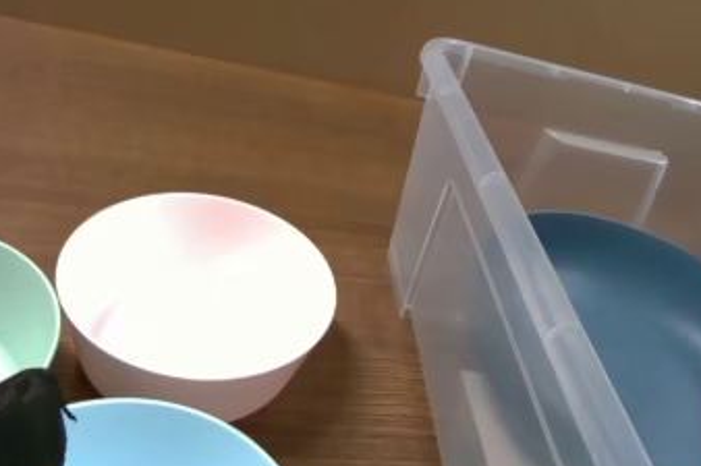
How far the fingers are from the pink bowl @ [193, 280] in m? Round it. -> 0.27 metres
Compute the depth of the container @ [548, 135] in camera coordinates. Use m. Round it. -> 0.42 metres
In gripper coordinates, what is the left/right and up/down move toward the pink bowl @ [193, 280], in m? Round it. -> 0.10 metres left, then 0.13 metres down
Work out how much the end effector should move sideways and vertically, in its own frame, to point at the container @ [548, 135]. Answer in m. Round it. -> 0.10 metres right, then 0.10 metres down
